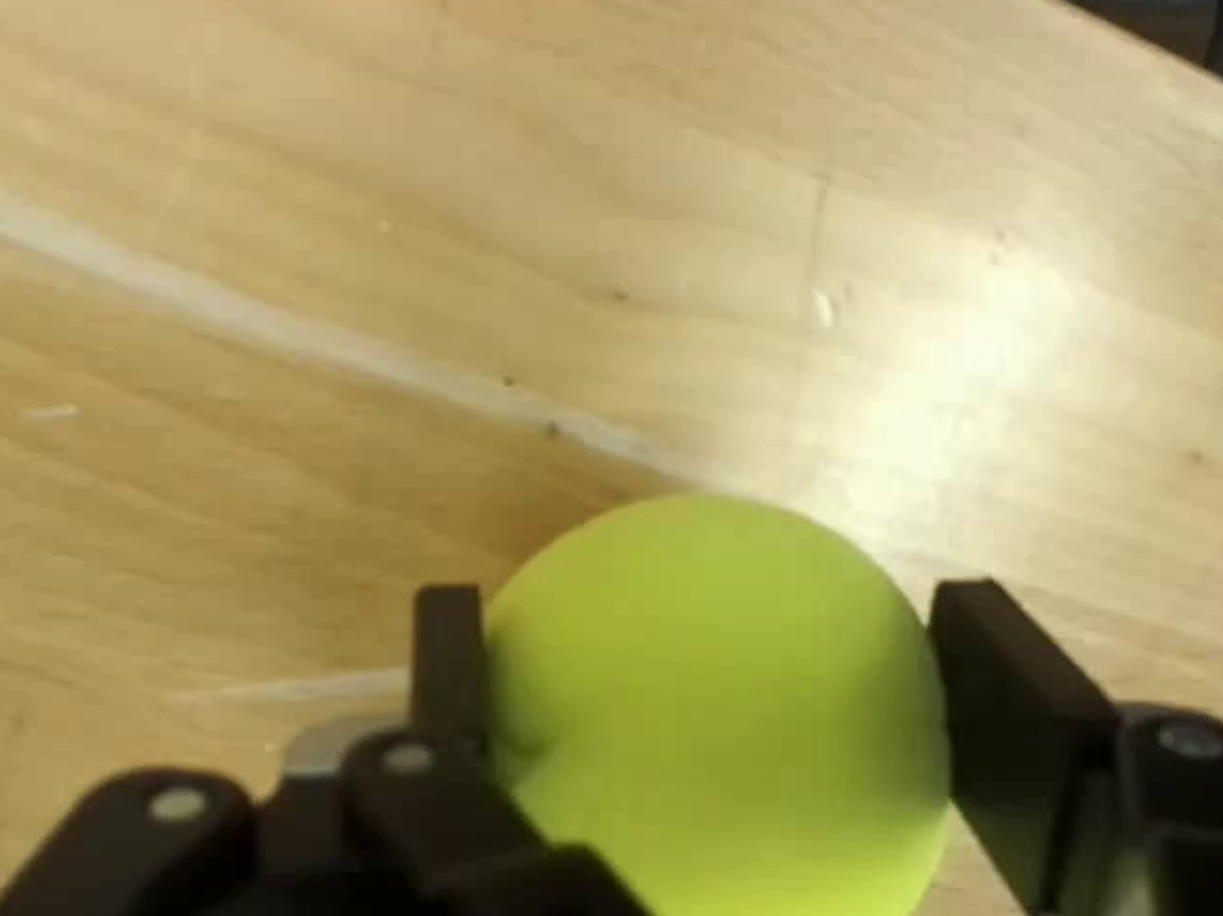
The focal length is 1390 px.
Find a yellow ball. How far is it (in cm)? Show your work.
Pixel: (713, 670)
Endpoints: (542, 553), (926, 886)
Size in the image = sqrt((926 - 542)^2 + (886 - 553)^2) = 508 px
Actual size ≈ 5.7 cm
Distance from the camera = focal length * actual size / size in the image = 1390 * 5.7 / 508 = 15.6 cm
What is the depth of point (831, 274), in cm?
18.6
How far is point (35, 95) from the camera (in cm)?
16.1
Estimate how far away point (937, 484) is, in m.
0.195
